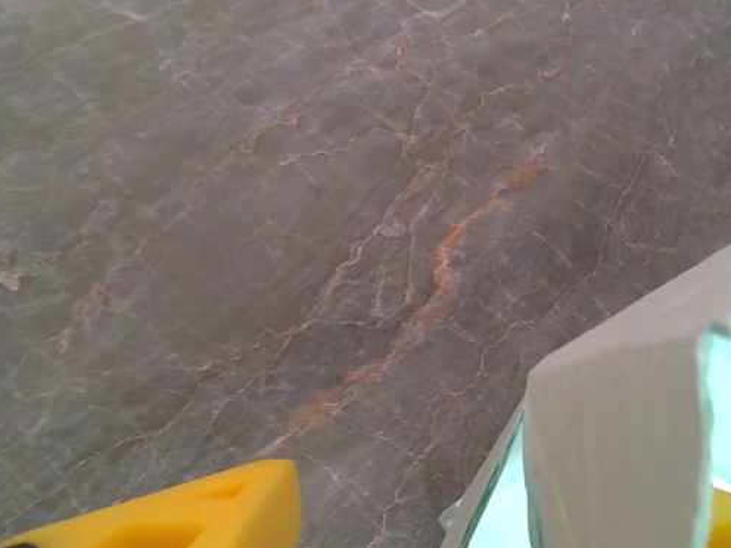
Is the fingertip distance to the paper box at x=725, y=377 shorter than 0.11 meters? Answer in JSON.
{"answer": false}
